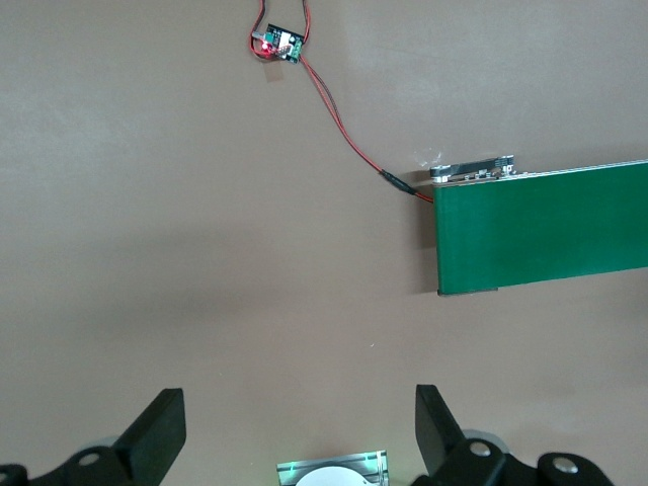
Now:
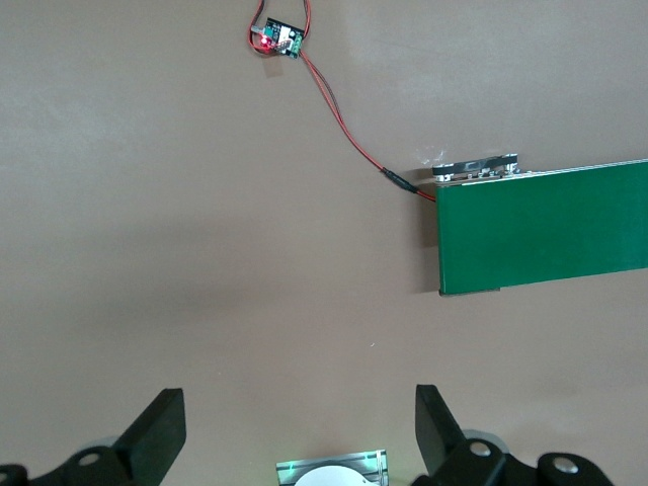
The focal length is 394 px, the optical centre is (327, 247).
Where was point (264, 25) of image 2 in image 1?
[265, 31]
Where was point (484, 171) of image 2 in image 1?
[481, 172]
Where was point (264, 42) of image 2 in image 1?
[265, 47]
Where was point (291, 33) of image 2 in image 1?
[291, 39]
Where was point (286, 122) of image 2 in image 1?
[286, 125]
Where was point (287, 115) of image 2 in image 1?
[287, 119]
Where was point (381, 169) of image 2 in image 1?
[379, 171]
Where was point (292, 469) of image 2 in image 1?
[292, 470]
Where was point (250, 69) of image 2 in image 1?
[251, 73]
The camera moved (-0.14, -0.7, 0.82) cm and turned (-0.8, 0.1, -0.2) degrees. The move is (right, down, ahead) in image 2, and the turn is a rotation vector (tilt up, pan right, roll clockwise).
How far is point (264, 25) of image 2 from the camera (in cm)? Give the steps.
Same point in image 1: (265, 31)
Lens distortion: small
Without the rotation = (265, 31) rotated by (0.8, -0.1, 0.2) degrees = (265, 24)
Disparity in x = 265 - 264 = 1 px, too small to triangulate
Depth ~ 49.9 cm
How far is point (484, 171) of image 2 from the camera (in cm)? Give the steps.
Same point in image 1: (481, 172)
Lens distortion: small
Without the rotation = (481, 172) rotated by (0.8, -0.1, 0.2) degrees = (481, 167)
Disparity in y = 167 - 171 = -4 px, too small to triangulate
Depth ~ 51.2 cm
